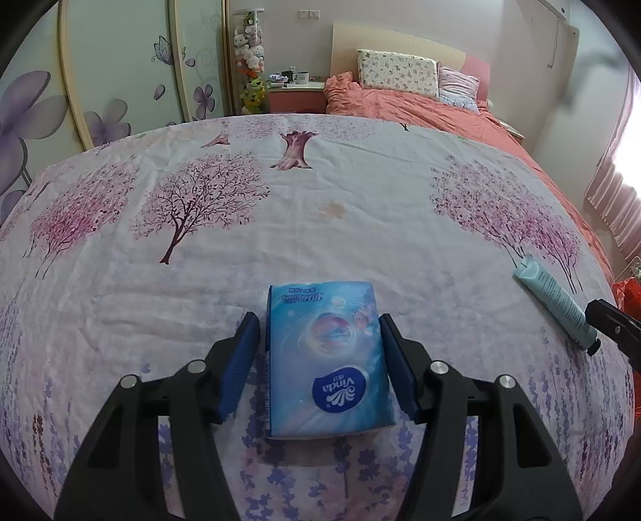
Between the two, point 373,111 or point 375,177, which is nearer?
point 375,177

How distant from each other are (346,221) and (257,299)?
0.085m

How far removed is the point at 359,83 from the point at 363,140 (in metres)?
1.726

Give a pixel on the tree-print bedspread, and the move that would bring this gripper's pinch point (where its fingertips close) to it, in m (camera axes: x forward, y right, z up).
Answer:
(321,192), offset (0.067, 0.002, 0.091)

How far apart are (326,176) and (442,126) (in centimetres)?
134.7

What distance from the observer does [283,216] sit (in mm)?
177

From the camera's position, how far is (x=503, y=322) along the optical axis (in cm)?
12.8

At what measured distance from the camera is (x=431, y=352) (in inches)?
4.66

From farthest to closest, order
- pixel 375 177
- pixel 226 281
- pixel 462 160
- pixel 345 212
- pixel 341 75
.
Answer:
pixel 341 75
pixel 462 160
pixel 375 177
pixel 345 212
pixel 226 281

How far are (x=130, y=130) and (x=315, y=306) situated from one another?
1216 millimetres

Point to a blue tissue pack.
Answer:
[327, 361]

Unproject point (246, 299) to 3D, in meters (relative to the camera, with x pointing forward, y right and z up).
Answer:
(0.134, -0.041, -0.021)

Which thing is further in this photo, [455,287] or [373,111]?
[373,111]

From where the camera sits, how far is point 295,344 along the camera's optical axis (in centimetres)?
9.8

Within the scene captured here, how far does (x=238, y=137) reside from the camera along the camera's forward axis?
270 mm

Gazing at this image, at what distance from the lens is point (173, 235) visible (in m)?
0.162

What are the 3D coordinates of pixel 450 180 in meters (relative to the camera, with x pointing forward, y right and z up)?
(0.230, 0.142, 0.089)

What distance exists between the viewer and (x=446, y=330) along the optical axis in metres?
0.127

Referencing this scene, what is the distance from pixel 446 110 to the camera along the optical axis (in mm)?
1352
